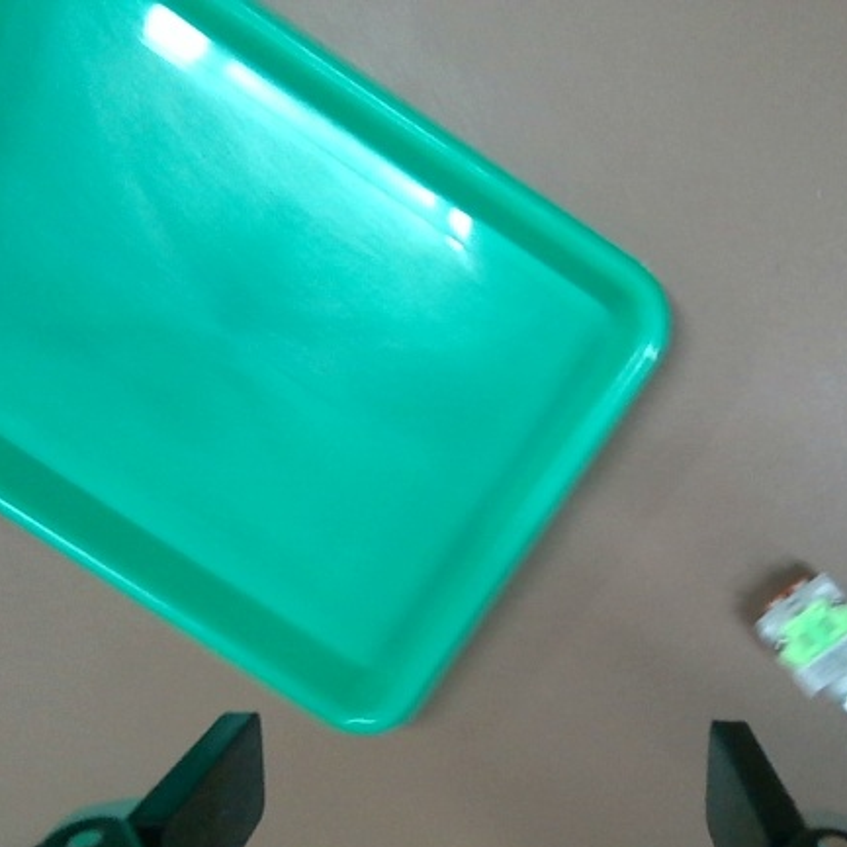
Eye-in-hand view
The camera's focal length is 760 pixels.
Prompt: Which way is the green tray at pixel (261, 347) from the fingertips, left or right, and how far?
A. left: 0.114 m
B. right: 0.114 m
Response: A.

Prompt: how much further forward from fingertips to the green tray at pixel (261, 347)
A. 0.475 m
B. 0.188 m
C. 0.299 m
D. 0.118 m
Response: B.

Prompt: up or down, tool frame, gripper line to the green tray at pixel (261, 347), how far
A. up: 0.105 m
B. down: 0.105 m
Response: A.

